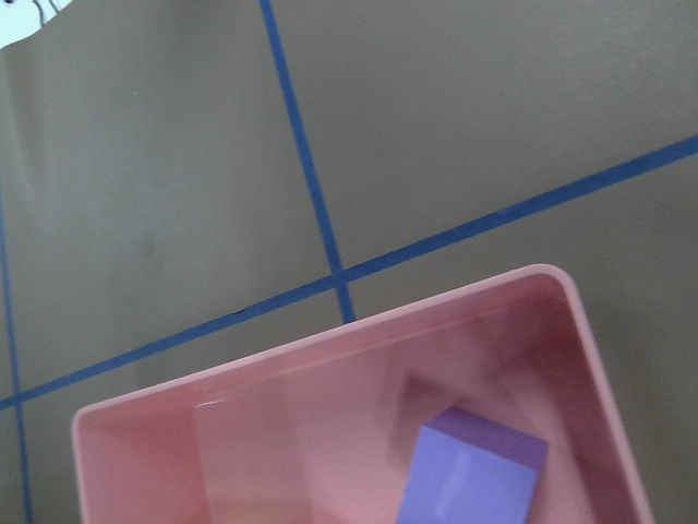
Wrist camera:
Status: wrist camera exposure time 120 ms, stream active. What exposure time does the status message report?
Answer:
120 ms
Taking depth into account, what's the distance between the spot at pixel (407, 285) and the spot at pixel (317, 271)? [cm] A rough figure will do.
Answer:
7 cm.
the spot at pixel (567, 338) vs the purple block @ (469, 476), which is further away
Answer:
The spot at pixel (567, 338).
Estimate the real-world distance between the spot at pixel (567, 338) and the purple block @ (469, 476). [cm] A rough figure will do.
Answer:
10 cm.
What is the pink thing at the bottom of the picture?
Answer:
It is an open pink bin or box with raised sides.
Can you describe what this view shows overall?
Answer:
A pink, open container sits on a grayish surface marked with crossing blue lines. Inside it, toward the right, is a purple block. A bit of something white with dark markings shows in the top left corner.
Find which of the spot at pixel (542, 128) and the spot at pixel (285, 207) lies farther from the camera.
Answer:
The spot at pixel (285, 207).
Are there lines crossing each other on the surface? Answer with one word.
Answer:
Yes
